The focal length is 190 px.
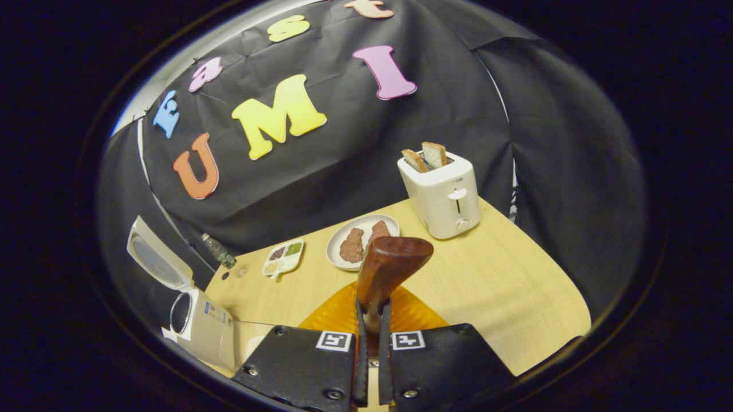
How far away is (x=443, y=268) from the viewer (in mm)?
307

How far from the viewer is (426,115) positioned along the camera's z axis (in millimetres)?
602

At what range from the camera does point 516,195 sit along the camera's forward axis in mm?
745

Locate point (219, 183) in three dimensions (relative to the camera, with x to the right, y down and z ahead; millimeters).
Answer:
(-678, -135, 624)

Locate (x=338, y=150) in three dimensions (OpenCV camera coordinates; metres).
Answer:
(-0.113, -0.247, 0.646)

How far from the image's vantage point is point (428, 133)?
635 mm

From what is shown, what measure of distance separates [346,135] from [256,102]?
44.1 cm

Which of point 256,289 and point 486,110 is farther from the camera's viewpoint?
point 486,110

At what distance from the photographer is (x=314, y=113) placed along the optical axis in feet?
1.93

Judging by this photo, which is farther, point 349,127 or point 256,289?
point 349,127

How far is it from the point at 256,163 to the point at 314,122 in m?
0.30

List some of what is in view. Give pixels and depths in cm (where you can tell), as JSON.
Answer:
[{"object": "white rice cooker", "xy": [200, 327]}, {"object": "wooden spoon", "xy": [389, 269], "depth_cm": 7.6}, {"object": "wooden table", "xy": [504, 286], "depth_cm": 21.2}]

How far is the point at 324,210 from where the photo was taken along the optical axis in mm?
740

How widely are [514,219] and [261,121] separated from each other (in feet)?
4.55

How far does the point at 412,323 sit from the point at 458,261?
0.895 ft

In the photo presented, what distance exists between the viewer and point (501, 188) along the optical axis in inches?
28.88

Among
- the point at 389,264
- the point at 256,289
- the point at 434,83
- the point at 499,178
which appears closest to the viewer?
the point at 389,264

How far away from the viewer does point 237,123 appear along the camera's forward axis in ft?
1.81
